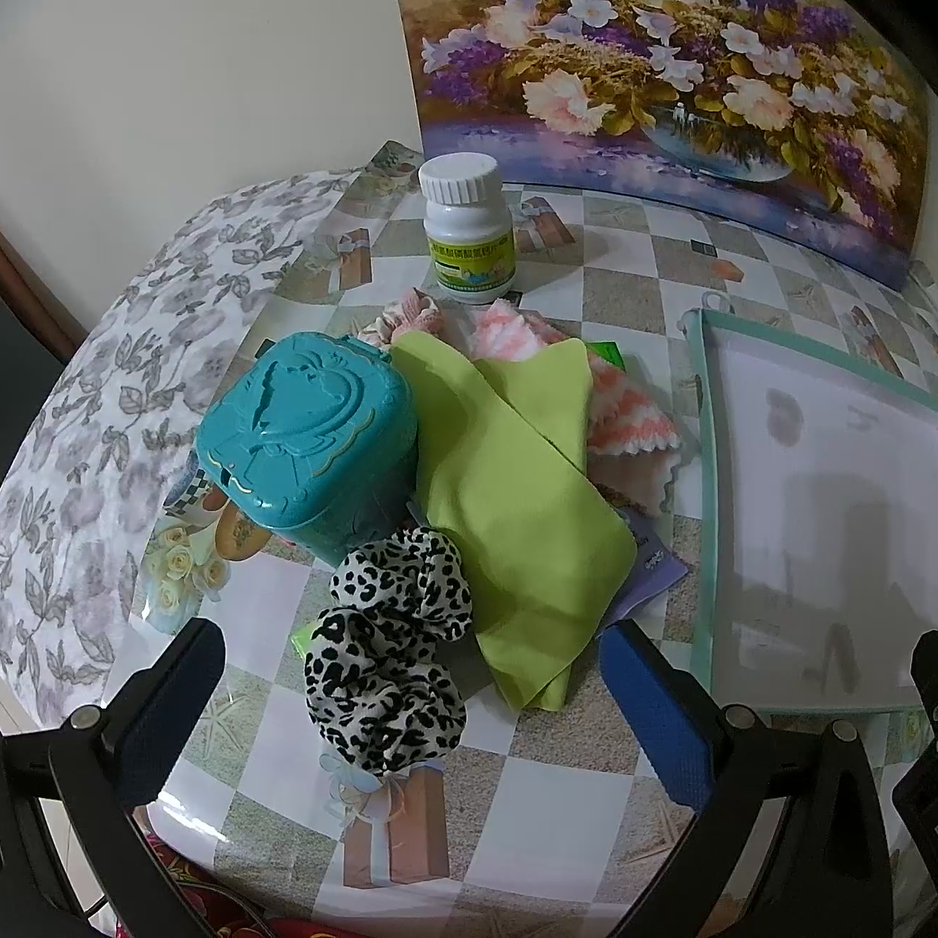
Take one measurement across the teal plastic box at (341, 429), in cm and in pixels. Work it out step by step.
Physical span ≈ 7.8 cm
Edges: (252, 519), (398, 373)
Apparent span = √((398 - 252)² + (519 - 373)²) = 206 px
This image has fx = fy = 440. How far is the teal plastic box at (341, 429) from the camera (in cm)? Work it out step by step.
Distance from the camera = focal length × physical span / apparent span = 440 × 7.8 / 206 = 16.7 cm
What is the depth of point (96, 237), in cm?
66.6
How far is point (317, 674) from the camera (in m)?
0.141
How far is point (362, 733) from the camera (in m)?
0.131
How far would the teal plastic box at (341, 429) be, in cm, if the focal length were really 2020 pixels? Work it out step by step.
Distance from the camera = focal length × physical span / apparent span = 2020 × 7.8 / 206 = 76.5 cm
